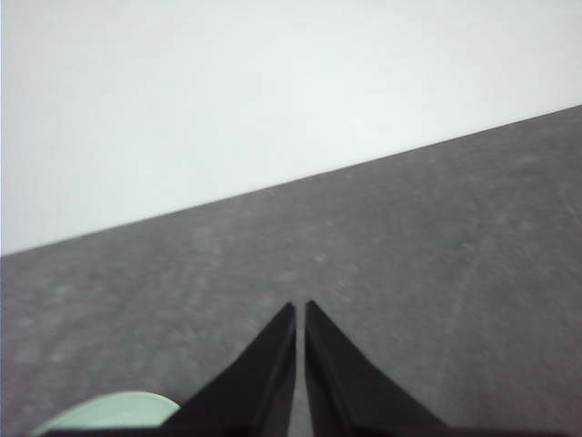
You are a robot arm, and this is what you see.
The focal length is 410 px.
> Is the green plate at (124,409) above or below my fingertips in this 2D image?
below
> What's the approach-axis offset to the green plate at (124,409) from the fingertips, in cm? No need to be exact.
16 centimetres
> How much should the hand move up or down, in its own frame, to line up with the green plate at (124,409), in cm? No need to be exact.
21 centimetres down
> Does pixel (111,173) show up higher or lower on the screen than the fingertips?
higher
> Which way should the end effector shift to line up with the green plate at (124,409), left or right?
left
